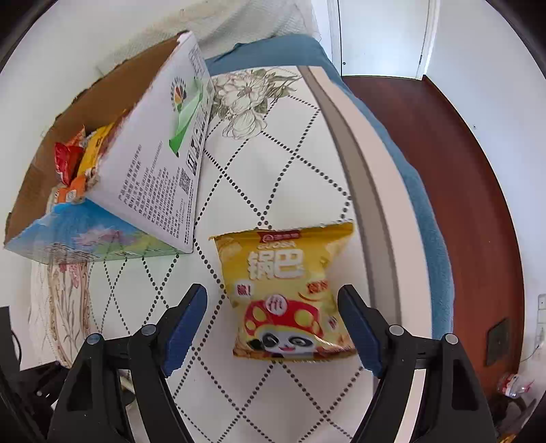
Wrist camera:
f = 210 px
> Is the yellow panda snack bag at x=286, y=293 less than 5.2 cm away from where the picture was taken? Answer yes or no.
No
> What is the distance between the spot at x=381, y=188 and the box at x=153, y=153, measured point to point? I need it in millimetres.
161 mm
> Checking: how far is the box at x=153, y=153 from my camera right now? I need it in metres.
0.114 m
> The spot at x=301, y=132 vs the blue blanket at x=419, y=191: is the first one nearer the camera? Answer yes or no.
No
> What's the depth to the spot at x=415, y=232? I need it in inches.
4.8 in
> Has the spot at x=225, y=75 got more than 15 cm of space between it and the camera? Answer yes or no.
Yes
